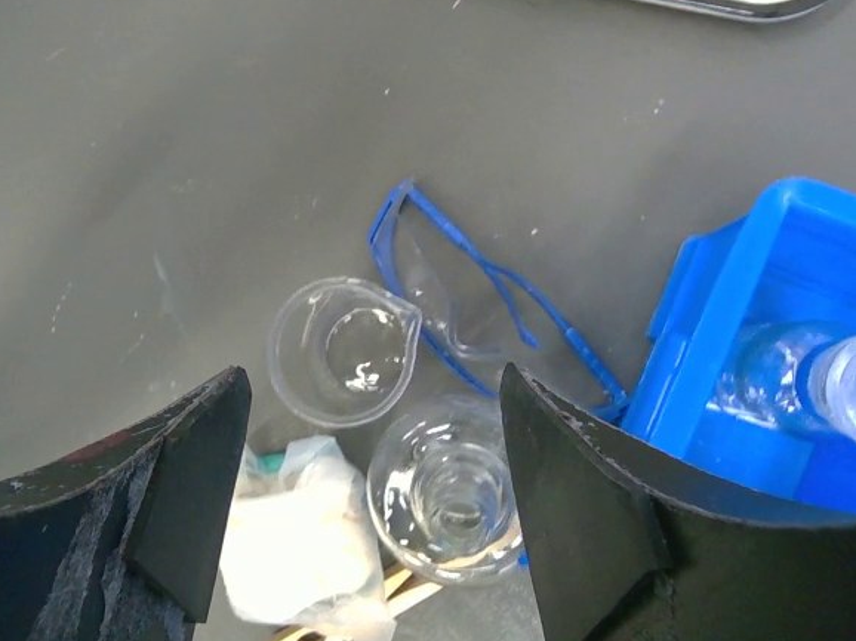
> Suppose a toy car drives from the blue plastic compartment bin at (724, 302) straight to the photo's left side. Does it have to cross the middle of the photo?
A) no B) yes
B
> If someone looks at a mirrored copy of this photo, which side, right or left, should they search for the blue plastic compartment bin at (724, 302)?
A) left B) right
A
